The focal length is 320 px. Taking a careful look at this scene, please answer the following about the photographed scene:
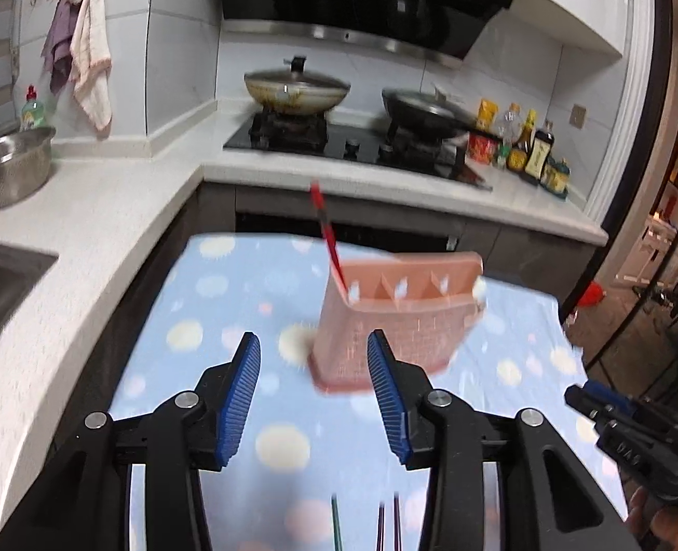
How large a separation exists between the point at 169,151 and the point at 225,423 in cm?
77.6

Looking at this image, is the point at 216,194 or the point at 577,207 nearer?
the point at 216,194

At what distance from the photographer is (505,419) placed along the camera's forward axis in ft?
0.249

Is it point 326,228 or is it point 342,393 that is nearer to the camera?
point 326,228

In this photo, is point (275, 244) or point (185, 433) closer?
point (185, 433)

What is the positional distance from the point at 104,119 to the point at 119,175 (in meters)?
0.162

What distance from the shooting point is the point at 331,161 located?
0.765 metres

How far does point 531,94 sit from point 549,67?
188mm

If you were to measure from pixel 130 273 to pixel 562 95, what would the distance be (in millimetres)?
1647

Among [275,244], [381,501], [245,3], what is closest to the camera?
[381,501]

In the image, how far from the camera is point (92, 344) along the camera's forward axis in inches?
11.08

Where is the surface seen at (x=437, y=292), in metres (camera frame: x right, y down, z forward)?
(0.116, 0.020, 0.365)

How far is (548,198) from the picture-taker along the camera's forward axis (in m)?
0.987

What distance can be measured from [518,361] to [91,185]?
33.21 inches

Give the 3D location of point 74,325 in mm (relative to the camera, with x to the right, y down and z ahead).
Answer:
(-283, 61, 255)

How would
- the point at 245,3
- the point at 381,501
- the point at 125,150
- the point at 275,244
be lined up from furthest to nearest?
the point at 245,3, the point at 125,150, the point at 275,244, the point at 381,501

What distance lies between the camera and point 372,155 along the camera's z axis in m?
0.840

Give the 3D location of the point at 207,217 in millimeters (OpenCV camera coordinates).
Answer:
(-324, -142, 732)

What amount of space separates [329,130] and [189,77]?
0.497 metres

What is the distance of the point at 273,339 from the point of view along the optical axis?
386 mm

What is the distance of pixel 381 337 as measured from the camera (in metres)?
0.117

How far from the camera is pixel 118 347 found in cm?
36.0

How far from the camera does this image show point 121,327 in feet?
1.181
